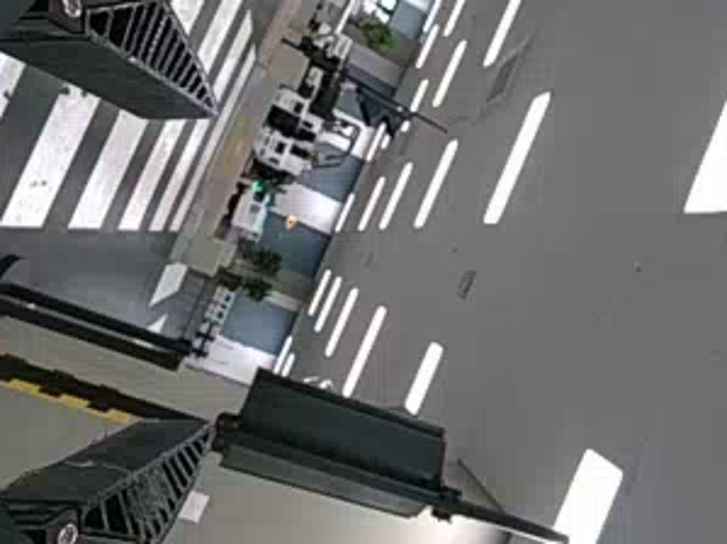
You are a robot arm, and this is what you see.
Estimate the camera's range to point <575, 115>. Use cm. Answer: 380.4cm from the camera.
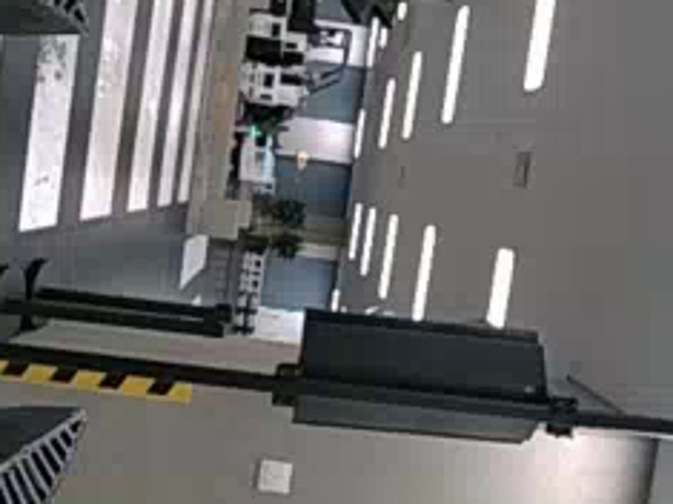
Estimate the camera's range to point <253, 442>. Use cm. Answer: 243.2cm from the camera.
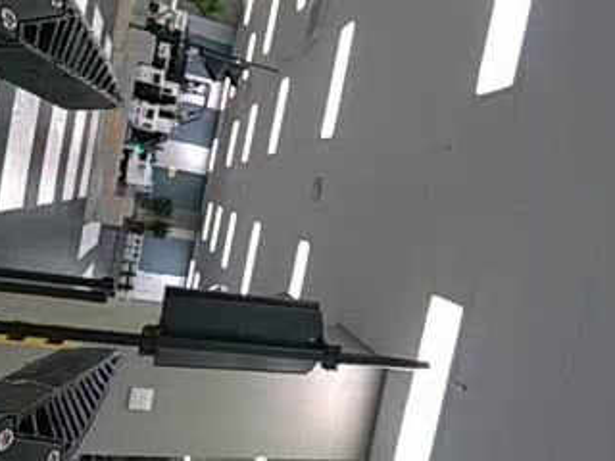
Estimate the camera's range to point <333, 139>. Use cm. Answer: 435.5cm from the camera.
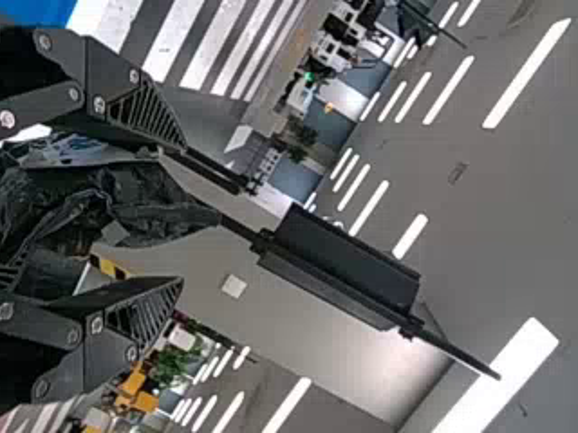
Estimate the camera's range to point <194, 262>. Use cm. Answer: 247.4cm from the camera.
